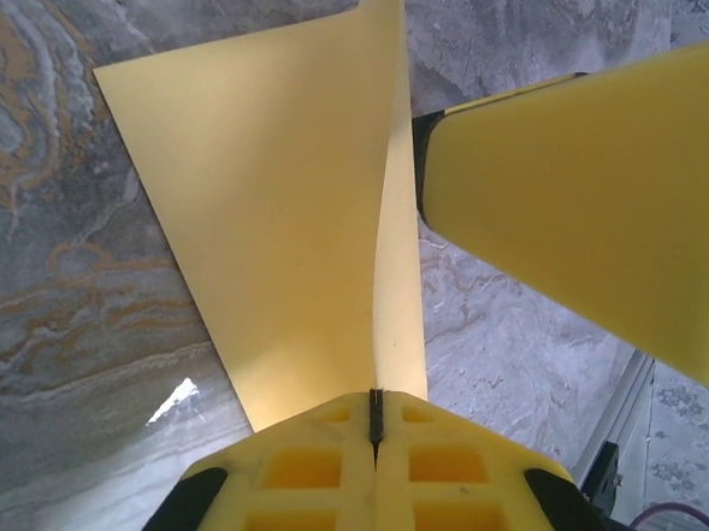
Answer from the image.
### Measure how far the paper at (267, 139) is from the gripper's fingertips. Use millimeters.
63 mm

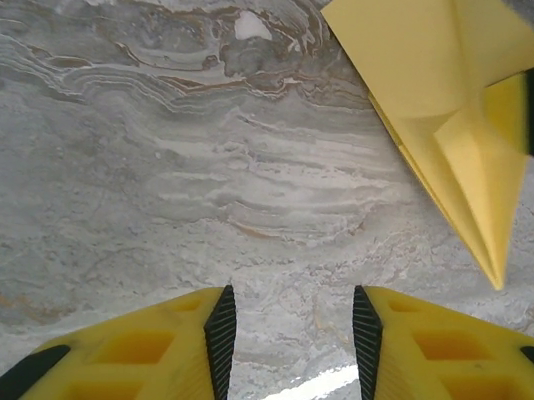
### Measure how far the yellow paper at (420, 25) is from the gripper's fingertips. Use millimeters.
184 mm

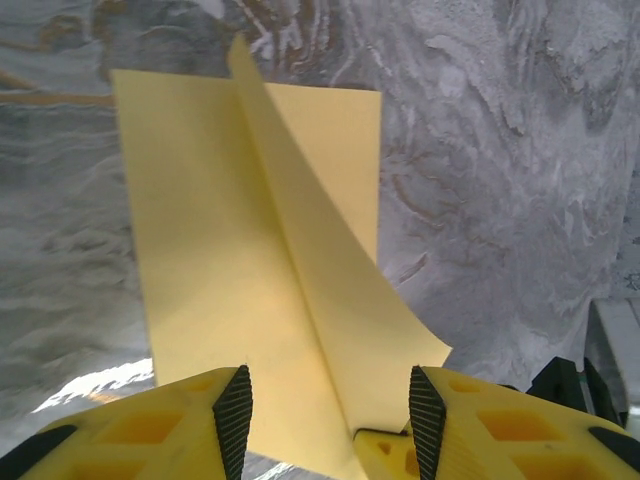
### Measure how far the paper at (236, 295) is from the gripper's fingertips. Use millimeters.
48 mm

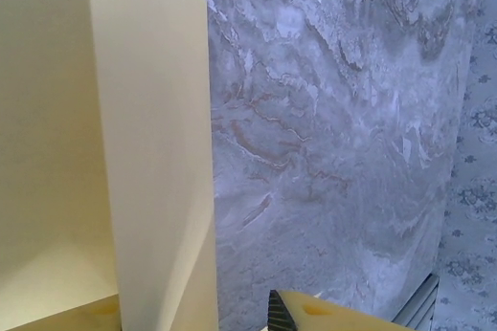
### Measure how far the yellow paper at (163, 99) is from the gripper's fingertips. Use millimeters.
66 mm

